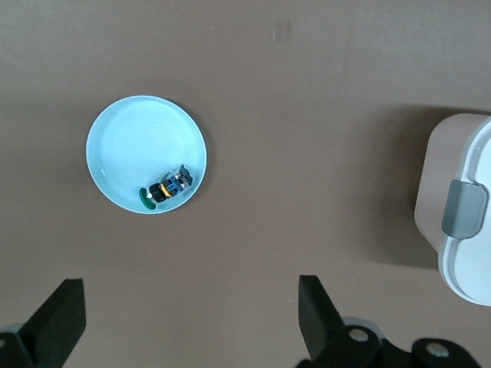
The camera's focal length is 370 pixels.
what depth is the light blue plate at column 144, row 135 at
Answer in metres. Tell me briefly.
Answer: Maybe 0.559 meters.
Give the horizontal offset in the image from the fingertips to the light blue plate. Answer in metres. Tell me briefly.
Answer: 0.102 meters left.
